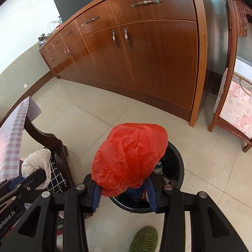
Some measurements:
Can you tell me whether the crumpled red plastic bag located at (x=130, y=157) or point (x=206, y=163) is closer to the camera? crumpled red plastic bag located at (x=130, y=157)
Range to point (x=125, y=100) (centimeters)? 91.4
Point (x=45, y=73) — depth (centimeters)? 205.0
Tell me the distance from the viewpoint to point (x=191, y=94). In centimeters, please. 50.0
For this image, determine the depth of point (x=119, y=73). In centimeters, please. 75.7
